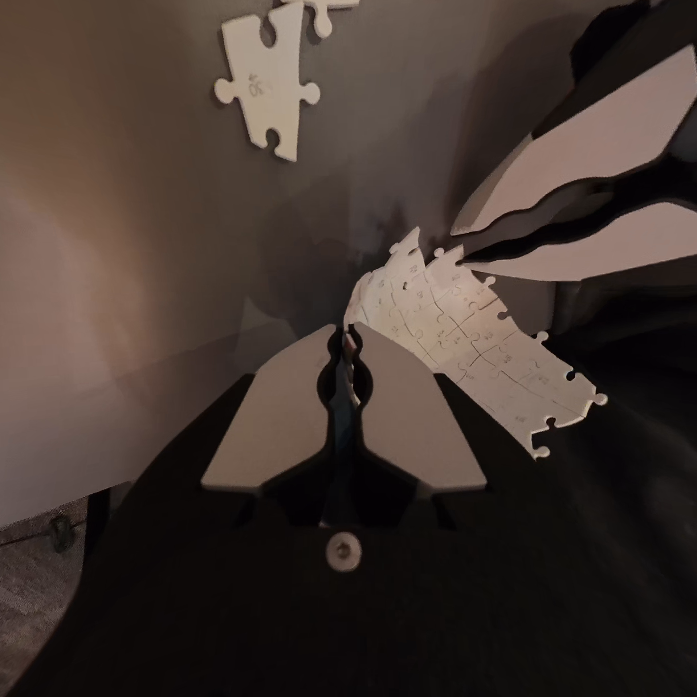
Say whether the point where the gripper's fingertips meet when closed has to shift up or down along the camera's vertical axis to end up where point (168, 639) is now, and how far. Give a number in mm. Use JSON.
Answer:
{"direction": "down", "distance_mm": 50}

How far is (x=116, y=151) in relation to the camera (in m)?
0.088

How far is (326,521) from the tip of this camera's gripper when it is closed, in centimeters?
20.5

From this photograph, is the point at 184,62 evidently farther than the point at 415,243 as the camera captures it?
No

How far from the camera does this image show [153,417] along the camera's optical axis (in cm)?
14.4

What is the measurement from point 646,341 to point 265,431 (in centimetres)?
41.0

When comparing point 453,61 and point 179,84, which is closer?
point 179,84

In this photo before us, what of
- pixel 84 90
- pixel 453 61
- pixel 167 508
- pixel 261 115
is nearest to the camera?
pixel 167 508

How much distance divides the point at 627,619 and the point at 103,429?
1.265 ft

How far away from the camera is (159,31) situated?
0.261 ft

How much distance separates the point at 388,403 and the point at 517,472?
0.113 ft

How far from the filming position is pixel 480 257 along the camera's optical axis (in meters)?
0.157

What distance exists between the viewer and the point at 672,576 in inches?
8.69

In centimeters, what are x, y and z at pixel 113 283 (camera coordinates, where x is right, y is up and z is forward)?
(-8.5, 2.4, 10.6)

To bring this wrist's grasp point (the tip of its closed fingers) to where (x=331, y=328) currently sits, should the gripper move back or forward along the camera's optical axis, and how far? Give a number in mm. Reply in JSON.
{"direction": "back", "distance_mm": 25}

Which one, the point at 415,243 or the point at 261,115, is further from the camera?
the point at 415,243

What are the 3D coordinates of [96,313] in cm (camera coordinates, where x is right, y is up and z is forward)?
(-9.3, 1.3, 10.8)

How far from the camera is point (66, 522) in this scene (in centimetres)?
96.0

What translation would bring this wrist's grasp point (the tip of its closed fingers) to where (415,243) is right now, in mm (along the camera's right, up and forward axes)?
(36, 44, 6)

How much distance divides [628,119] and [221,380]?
0.625 feet

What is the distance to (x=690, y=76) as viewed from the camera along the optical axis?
0.084 metres

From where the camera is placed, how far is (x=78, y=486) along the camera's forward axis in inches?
5.63

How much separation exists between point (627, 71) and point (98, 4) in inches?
5.87

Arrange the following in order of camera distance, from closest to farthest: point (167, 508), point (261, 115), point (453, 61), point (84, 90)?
point (167, 508) → point (84, 90) → point (261, 115) → point (453, 61)

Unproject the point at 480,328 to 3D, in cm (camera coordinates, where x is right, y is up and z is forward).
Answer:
(8.7, 1.3, 19.2)

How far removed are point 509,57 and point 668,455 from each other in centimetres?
32.3

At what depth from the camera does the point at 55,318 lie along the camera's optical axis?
103 mm
